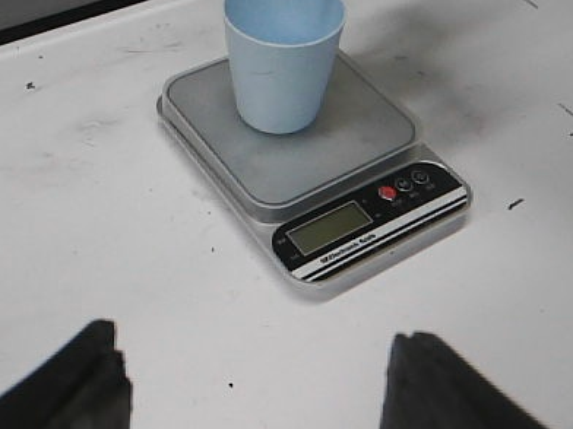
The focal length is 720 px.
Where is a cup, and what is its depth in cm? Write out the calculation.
Pixel: (284, 18)
Edge pixels: (228, 53), (335, 53)
Size in pixels = 335 − 228 = 107 px
Actual size ≈ 6.4 cm
Depth = focal length × actual size / size in pixels = 720 × 6.4 / 107 = 43.1 cm
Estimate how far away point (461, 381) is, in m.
0.098
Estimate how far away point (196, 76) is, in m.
0.514
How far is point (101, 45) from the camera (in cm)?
59.5
